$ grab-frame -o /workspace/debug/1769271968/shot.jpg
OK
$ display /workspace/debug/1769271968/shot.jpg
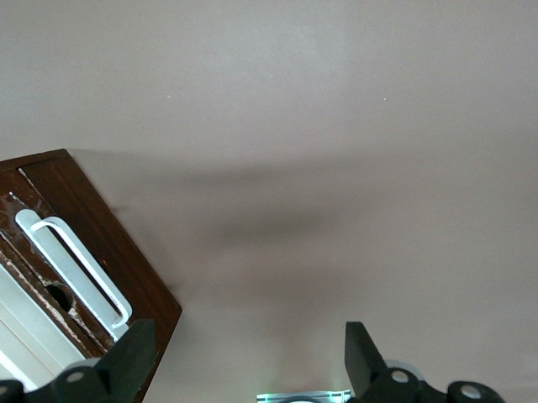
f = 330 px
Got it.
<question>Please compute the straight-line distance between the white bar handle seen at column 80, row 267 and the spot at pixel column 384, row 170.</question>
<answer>Around 47.2 centimetres.</answer>
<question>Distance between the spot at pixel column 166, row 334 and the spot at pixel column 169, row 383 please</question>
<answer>Around 23.2 centimetres.</answer>
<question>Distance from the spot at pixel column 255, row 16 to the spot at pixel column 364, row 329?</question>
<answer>Around 46.5 centimetres.</answer>
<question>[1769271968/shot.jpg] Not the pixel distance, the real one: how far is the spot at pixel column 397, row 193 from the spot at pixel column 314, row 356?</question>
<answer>Around 37.0 centimetres.</answer>
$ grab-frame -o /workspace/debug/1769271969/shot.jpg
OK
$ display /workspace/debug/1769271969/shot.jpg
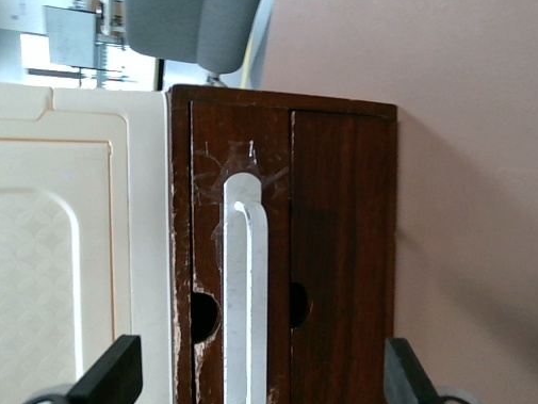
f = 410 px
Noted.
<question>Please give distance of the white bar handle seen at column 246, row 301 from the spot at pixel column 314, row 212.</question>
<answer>Around 9.3 centimetres.</answer>
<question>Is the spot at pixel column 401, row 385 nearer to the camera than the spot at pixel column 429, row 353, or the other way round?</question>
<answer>The spot at pixel column 401, row 385.</answer>
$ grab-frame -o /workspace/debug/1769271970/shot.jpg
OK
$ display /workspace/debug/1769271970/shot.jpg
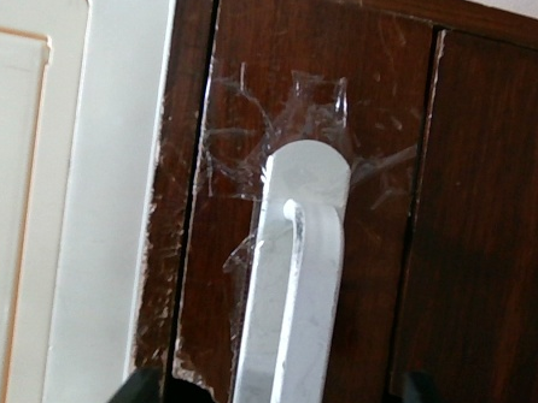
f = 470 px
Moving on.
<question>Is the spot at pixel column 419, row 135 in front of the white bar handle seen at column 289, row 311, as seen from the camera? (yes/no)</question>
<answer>No.</answer>
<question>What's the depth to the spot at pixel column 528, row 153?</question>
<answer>Around 18.0 centimetres.</answer>
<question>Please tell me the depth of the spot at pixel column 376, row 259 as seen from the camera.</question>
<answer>Around 17.3 centimetres.</answer>
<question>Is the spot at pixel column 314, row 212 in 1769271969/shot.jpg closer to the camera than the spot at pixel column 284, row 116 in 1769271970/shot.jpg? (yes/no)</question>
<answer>No.</answer>
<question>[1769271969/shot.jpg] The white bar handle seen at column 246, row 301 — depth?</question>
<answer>Around 31.8 centimetres.</answer>
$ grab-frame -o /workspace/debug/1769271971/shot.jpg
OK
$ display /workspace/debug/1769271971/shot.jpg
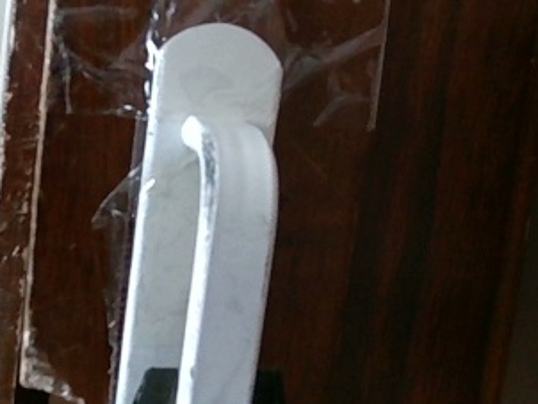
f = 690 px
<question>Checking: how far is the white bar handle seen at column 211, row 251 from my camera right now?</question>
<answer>Around 13.0 centimetres.</answer>
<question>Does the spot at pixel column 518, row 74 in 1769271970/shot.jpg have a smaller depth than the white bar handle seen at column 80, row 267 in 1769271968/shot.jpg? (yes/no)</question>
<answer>Yes.</answer>
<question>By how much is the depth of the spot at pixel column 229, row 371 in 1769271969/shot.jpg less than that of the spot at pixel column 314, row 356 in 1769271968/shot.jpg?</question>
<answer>33.9 centimetres.</answer>
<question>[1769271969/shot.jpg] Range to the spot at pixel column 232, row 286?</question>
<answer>Around 31.9 centimetres.</answer>
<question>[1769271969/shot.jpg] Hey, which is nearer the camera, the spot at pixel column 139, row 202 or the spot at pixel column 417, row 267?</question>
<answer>The spot at pixel column 139, row 202.</answer>
